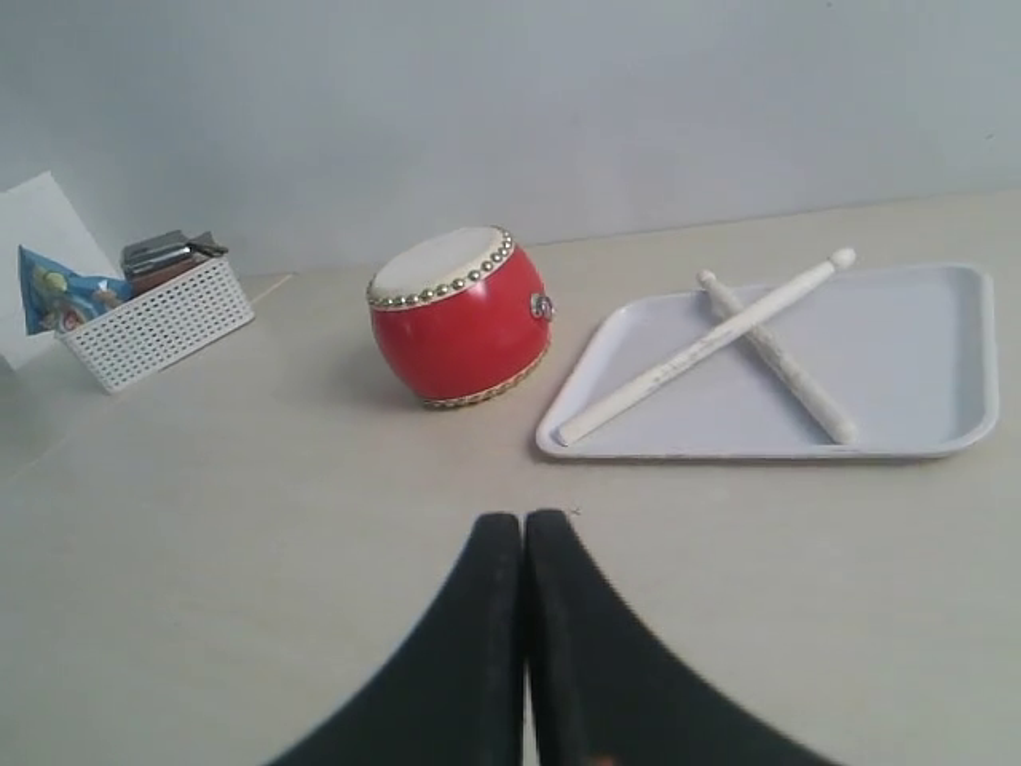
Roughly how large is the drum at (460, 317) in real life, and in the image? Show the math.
Physical size: about 13.6 cm
Edge pixels: (385, 355), (540, 278)
Apparent size = sqrt((540 - 385)^2 + (355 - 278)^2) = 173 px
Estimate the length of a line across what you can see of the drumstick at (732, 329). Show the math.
Physical size: about 23.2 cm
Edge pixels: (557, 440), (854, 252)
Apparent size = sqrt((854 - 557)^2 + (440 - 252)^2) = 352 px
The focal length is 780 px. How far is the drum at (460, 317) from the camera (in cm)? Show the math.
Depth = focal length * physical size / apparent size = 780 * 13.6 / 173 = 61.3 cm
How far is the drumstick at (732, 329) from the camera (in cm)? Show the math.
Depth = focal length * physical size / apparent size = 780 * 23.2 / 352 = 51.4 cm
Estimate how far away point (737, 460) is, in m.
0.45
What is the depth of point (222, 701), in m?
0.44
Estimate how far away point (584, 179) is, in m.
0.80
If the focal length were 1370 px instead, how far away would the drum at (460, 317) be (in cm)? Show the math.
Depth = focal length * physical size / apparent size = 1370 * 13.6 / 173 = 107.7 cm
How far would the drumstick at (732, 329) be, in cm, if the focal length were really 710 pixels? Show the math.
Depth = focal length * physical size / apparent size = 710 * 23.2 / 352 = 46.8 cm
